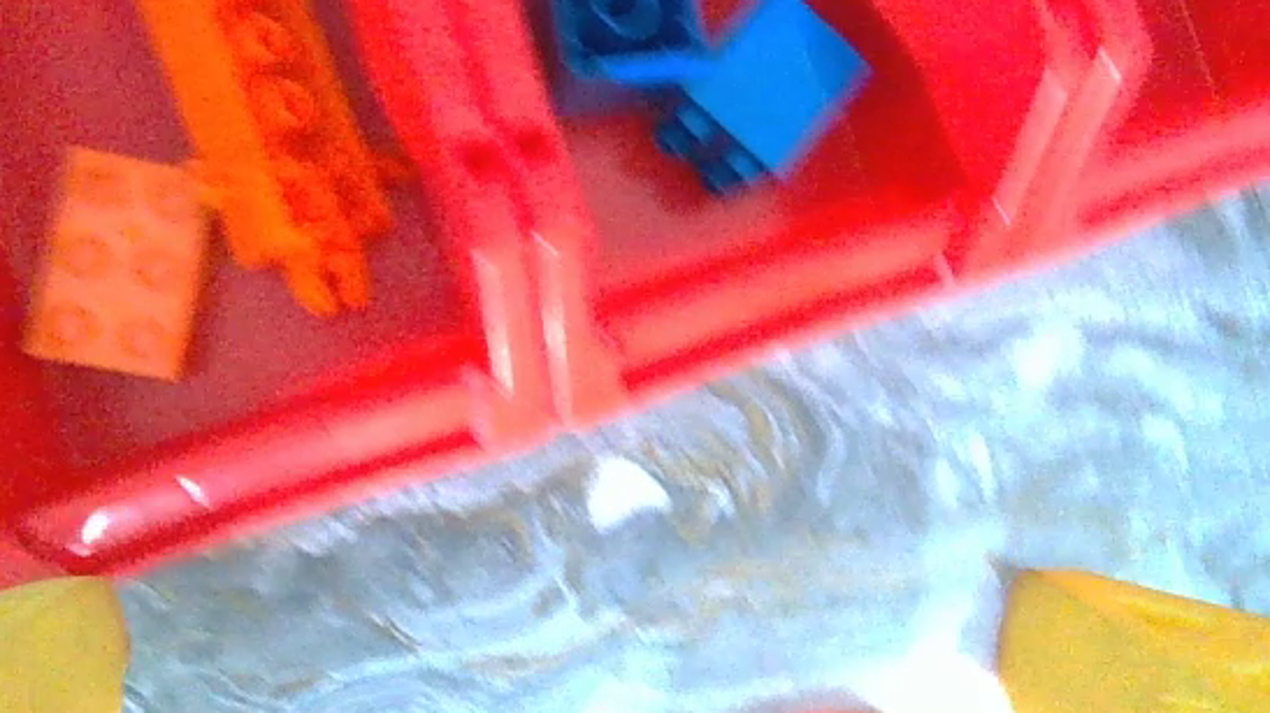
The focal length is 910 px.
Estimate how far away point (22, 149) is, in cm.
22.0
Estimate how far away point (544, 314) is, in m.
0.181
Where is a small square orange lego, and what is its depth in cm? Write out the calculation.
Pixel: (128, 231)
Endpoints: (101, 367), (140, 162)
Size in pixels = √((140 − 101)² + (367 − 162)²) = 209 px
Physical size ≈ 4.7 cm
Distance from the camera = focal length × physical size / size in pixels = 910 × 4.7 / 209 = 20.5 cm
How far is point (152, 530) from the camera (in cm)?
18.8
